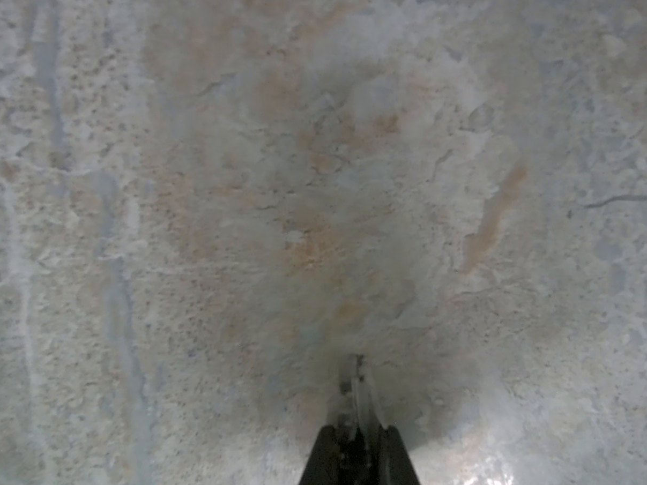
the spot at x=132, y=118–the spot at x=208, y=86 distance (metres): 0.021
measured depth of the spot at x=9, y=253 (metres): 0.102
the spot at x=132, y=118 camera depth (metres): 0.096
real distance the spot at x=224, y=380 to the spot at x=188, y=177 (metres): 0.051
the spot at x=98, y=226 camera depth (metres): 0.099
